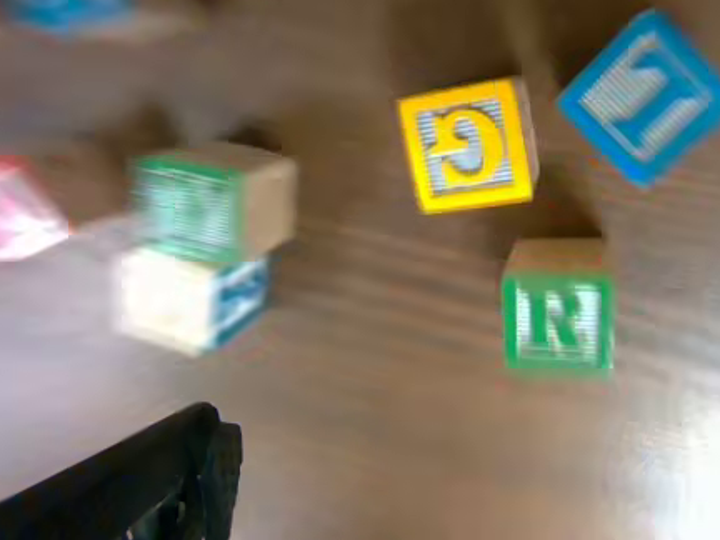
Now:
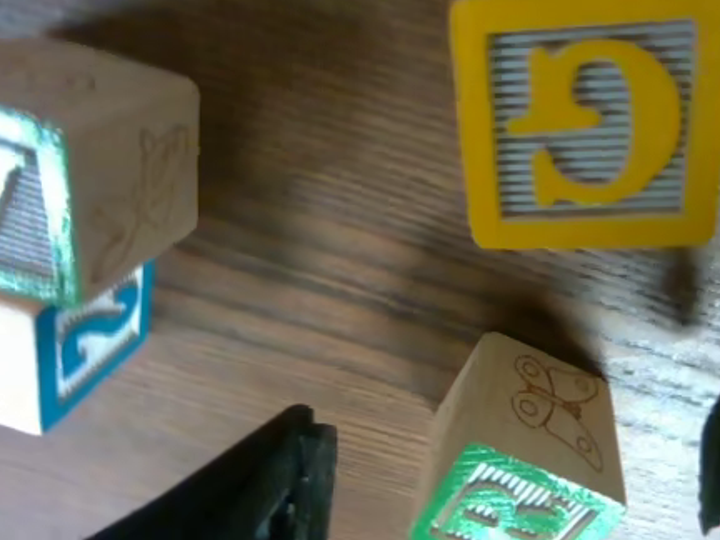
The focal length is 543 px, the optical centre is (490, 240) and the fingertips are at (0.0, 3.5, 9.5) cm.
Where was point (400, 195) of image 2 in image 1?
[400, 209]
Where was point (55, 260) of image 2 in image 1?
[231, 239]
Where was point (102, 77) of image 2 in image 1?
[249, 155]
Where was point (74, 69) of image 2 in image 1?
[235, 152]
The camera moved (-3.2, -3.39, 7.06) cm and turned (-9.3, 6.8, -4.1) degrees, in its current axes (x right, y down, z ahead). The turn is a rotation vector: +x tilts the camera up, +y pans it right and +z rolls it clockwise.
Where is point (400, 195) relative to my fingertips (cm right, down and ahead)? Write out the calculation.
Same point in image 1: (400, 209)
Lens distortion: small
Without the rotation = (400, 209) rotated by (9.3, -6.8, 4.1) degrees = (335, 108)
Shift in y = 108 - 195 = -87 px
Pixels from centre = 108 - 240 = -132 px
Depth = (focal length · move down - pixels from centre · move ahead) / shift = (543 · (-3.39) - (-132) · 7.06) / (-87) = (-1840.77 - (-931.92)) / (-87) = -908.85 / (-87) = 10.4 cm
Right of the camera = (x - centre x) · depth / focal length = (400 - 490) · 10.4 / 543 = -1.7 cm
Down from the camera = (y - centre y) · depth / focal length = (195 - 240) · 10.4 / 543 = -0.9 cm
From the fingertips = (right, down, depth) - fingertips = (-1.7, -0.9, 10.4) - (0.0, 3.5, 9.5) = (-1.7, -4.4, 0.9) cm
Between the fingers? no
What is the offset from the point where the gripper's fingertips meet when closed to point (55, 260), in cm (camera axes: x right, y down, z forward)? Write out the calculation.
Same point in image 1: (231, 239)
Lens distortion: small
Without the rotation = (231, 239) rotated by (9.3, -6.8, 4.1) degrees = (145, 124)
Shift in y = 124 - 260 = -136 px
Pixels from centre = 124 - 240 = -116 px
Depth = (focal length · move down - pixels from centre · move ahead) / shift = (543 · (-3.39) - (-116) · 7.06) / (-136) = (-1840.77 - (-818.96)) / (-136) = -1021.81 / (-136) = 7.5 cm
Right of the camera = (x - centre x) · depth / focal length = (55 - 490) · 7.5 / 543 = -6.0 cm
Down from the camera = (y - centre y) · depth / focal length = (260 - 240) · 7.5 / 543 = 0.3 cm
From the fingertips = (right, down, depth) - fingertips = (-6.0, 0.3, 7.5) - (0.0, 3.5, 9.5) = (-6.0, -3.2, -2.0) cm
Between the fingers? no
